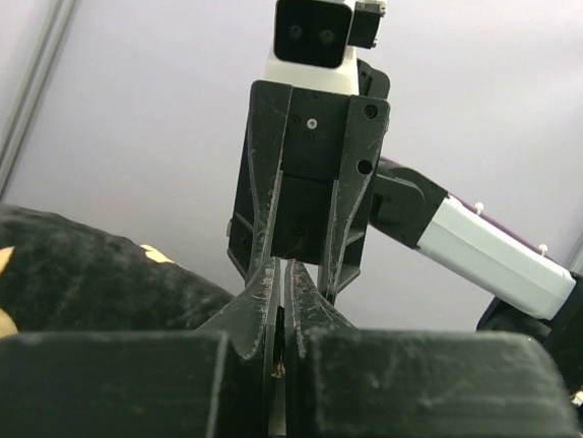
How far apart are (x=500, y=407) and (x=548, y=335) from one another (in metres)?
0.436

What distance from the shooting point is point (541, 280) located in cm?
37.7

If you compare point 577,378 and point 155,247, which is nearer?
point 577,378

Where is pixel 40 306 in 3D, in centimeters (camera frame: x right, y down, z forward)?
(-27.7, 9.6, 43.0)

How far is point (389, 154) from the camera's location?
2.299 feet

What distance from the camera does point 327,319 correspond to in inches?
3.47

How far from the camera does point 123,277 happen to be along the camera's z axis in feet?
1.606

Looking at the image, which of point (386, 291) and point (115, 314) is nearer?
point (115, 314)

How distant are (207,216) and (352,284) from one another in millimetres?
299

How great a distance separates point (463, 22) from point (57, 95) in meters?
0.748

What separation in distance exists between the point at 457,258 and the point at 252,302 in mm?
303

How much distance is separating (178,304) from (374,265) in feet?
1.247

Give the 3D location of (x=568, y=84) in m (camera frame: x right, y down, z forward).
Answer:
(0.464, -0.225, 0.669)

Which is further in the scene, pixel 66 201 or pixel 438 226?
pixel 66 201

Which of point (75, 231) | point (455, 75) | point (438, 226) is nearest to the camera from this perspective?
point (438, 226)

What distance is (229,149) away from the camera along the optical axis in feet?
2.408

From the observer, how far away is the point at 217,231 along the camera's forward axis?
749 mm

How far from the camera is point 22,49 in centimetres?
70.1

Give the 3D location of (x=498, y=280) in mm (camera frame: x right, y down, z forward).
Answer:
(193, 58, 373)

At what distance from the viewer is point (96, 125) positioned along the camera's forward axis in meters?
0.749

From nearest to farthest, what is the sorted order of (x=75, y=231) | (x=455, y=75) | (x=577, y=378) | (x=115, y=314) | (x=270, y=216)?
(x=270, y=216) < (x=577, y=378) < (x=115, y=314) < (x=75, y=231) < (x=455, y=75)

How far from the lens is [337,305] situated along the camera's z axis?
2.459ft

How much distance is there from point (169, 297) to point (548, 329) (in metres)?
0.421
